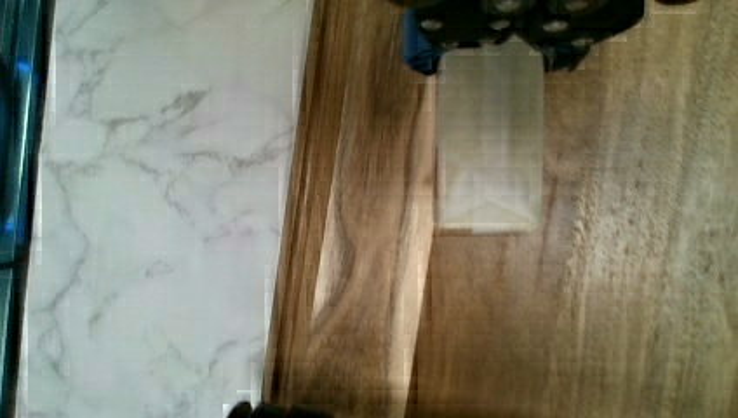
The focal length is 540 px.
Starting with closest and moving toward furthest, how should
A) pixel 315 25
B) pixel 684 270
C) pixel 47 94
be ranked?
1. pixel 684 270
2. pixel 315 25
3. pixel 47 94

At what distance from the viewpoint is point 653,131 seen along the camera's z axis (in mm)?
278

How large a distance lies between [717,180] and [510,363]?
0.467ft

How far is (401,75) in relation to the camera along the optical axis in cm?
30.9

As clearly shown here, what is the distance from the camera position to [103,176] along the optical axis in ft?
1.245

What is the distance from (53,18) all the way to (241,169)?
7.37 inches

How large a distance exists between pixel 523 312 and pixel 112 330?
0.922 feet

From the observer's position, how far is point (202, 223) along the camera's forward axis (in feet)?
1.185

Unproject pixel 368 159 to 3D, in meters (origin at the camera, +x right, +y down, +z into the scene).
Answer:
(-0.005, -0.026, 0.316)

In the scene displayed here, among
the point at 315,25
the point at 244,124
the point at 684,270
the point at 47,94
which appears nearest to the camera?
the point at 684,270

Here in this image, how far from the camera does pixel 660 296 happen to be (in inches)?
10.96

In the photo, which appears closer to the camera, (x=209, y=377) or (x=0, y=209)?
(x=209, y=377)

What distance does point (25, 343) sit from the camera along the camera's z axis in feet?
1.304

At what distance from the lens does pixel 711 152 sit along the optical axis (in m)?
0.271

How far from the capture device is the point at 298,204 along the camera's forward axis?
0.328 metres

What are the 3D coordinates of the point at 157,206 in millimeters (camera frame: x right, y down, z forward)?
(-151, 2, 369)

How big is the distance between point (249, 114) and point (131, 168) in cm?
9.7

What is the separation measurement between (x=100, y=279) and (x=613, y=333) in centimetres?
33.5

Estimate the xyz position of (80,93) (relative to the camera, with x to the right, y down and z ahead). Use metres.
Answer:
(-0.211, -0.078, 0.384)

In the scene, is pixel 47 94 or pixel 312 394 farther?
pixel 47 94

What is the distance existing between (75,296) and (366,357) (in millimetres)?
222

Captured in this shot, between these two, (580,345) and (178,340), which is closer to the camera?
(580,345)

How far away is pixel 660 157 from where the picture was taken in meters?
0.277
